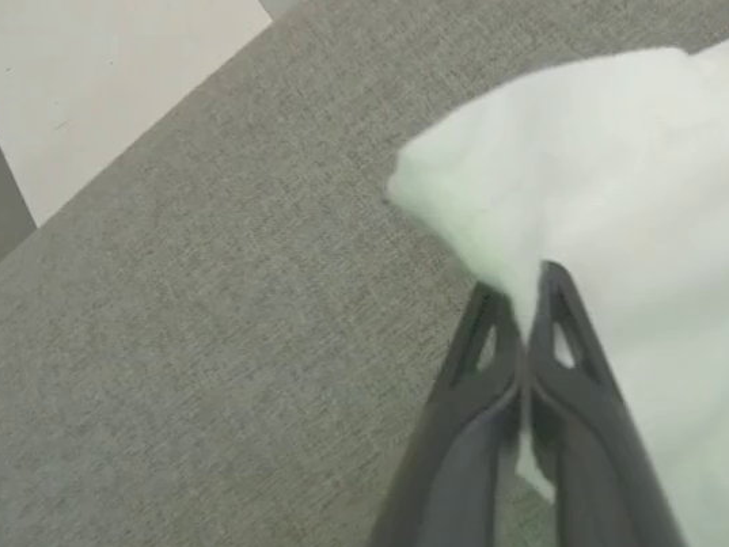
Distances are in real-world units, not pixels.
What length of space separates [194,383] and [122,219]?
5.2cm

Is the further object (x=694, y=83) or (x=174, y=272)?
(x=174, y=272)

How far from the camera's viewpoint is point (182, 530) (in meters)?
0.168

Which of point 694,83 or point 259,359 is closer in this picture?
point 694,83

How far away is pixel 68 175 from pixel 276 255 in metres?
0.422

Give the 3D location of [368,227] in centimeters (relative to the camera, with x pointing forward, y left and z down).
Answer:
(16.0, -0.1, -1.1)

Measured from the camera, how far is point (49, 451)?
0.622 ft

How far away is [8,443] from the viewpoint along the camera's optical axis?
0.196 m

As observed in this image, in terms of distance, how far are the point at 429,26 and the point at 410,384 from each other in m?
0.087

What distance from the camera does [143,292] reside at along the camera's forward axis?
0.610ft

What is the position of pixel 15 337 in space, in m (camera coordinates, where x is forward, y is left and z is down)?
(0.202, 0.094, 0.017)

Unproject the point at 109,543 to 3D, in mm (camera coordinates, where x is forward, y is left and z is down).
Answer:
(177, 60, 65)

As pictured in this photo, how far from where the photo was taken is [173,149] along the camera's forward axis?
7.53 inches

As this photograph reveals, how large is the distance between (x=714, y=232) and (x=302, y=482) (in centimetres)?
10.8

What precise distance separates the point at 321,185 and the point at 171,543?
9.1cm

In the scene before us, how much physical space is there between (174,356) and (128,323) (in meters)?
0.018

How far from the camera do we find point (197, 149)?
187 millimetres

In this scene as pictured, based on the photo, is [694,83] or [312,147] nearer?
[694,83]

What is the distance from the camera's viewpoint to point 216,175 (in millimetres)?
183

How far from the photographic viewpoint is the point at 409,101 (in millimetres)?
162

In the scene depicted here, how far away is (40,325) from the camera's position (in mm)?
199
